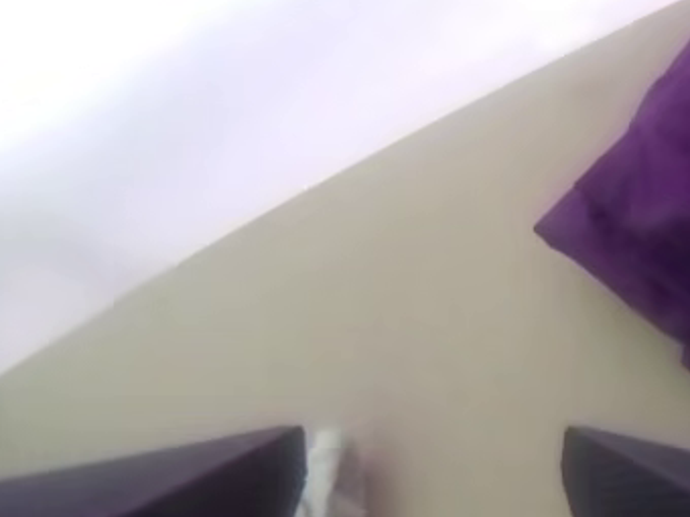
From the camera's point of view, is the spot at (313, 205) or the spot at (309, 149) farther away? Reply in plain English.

My answer is the spot at (309, 149).

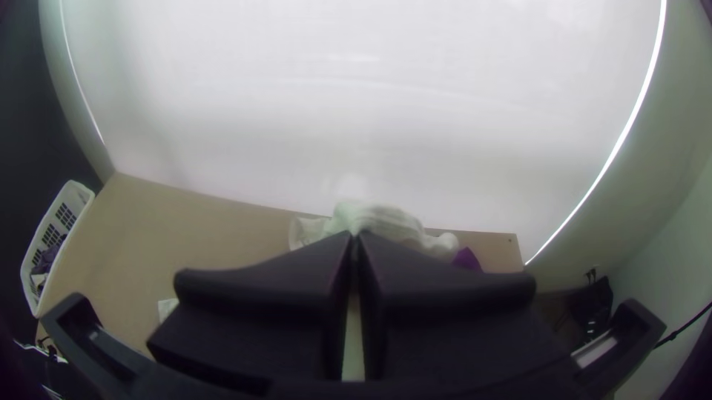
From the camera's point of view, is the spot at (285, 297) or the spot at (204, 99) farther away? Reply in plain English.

My answer is the spot at (204, 99).

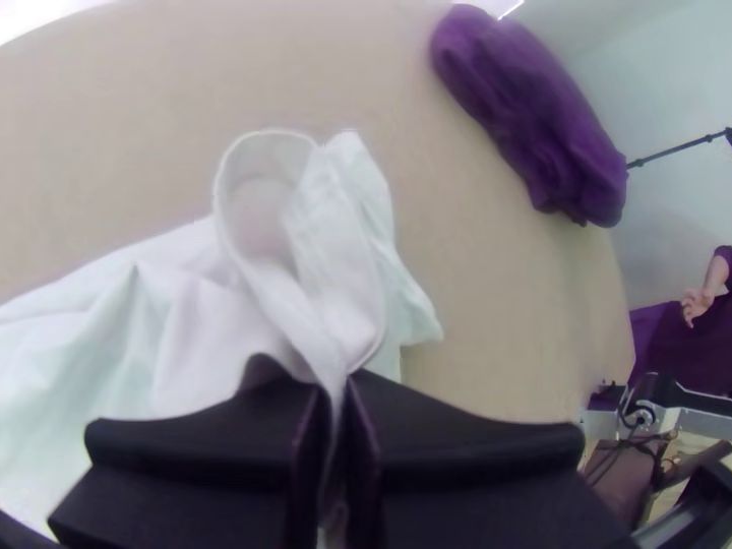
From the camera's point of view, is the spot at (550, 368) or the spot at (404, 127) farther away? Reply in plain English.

My answer is the spot at (550, 368).

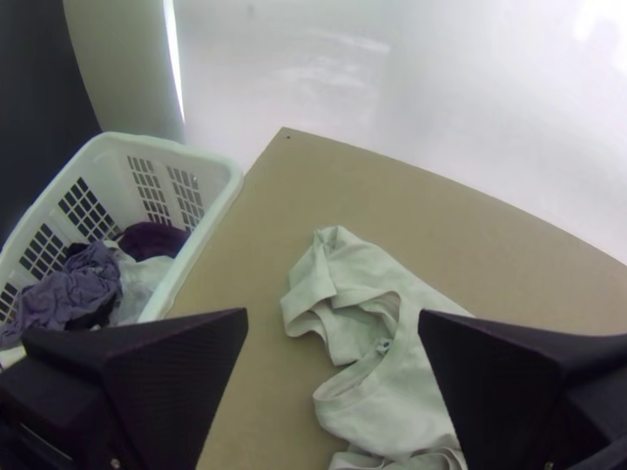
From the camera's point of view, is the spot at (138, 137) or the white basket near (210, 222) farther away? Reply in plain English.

My answer is the spot at (138, 137).

